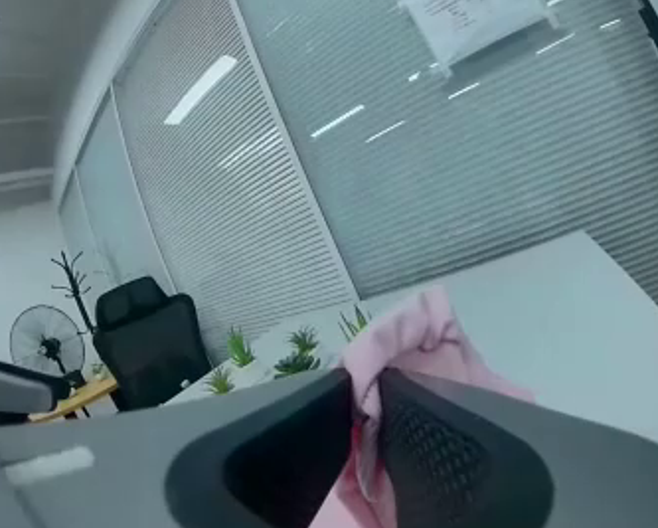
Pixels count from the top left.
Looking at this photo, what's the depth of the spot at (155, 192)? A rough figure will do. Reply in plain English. The distance between the lens and the spot at (155, 192) is 148 cm.
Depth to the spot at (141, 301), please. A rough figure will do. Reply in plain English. The spot at (141, 301) lies at roughly 132 cm from the camera.
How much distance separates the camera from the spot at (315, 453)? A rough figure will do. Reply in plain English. The z-distance from the camera to the spot at (315, 453) is 9 cm.
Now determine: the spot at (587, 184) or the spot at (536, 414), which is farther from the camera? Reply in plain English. Comparing how far the spot at (587, 184) and the spot at (536, 414) are from the camera, the farther is the spot at (587, 184).
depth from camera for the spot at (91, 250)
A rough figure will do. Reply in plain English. The z-distance from the camera to the spot at (91, 250) is 234 cm.
